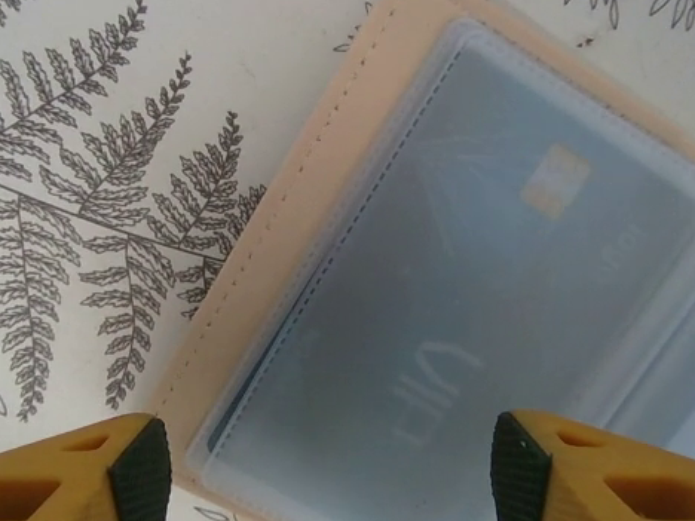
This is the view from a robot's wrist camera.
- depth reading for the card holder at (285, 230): 10.6 cm.
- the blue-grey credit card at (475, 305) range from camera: 10.9 cm.
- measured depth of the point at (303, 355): 11.0 cm.
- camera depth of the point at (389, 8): 10.2 cm.
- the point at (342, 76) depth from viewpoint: 10.3 cm.
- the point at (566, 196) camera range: 10.6 cm.
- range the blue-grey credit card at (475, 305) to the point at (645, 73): 5.2 cm.
